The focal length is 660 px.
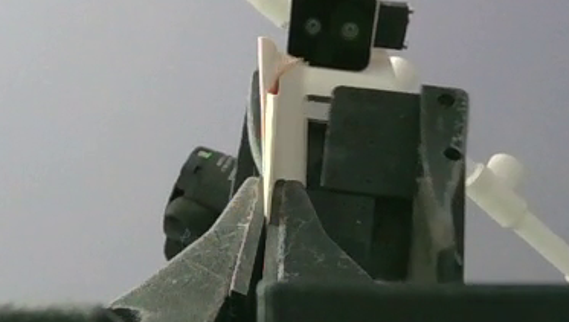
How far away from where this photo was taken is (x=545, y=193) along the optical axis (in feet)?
2.757

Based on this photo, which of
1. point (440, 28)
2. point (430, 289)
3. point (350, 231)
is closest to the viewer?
point (430, 289)

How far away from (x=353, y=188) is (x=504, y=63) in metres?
0.620

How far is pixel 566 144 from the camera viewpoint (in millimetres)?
840

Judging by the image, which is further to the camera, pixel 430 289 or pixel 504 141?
pixel 504 141

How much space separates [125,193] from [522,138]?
1.664 feet

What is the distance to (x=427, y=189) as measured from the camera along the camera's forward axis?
241 millimetres

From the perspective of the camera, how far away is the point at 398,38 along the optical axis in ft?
1.042

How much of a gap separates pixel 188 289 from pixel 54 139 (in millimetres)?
805

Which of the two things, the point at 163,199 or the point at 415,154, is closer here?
the point at 415,154

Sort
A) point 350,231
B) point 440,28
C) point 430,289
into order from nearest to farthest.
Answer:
point 430,289 < point 350,231 < point 440,28

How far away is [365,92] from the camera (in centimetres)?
29.7

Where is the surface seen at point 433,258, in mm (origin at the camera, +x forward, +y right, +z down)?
(206, 46, 30)

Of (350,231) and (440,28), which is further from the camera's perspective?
(440,28)

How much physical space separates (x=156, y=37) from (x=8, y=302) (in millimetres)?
378

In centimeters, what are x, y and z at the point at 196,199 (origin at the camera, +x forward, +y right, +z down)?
(36.3, -4.8, 2.0)

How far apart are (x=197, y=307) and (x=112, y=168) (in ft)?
2.597

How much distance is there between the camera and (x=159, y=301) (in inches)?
3.23

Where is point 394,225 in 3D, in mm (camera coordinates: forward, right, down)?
(279, 46, 26)

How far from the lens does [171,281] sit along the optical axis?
0.089 m

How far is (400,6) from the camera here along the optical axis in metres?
0.312

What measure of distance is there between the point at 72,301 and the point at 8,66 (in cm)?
30.6

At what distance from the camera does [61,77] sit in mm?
839
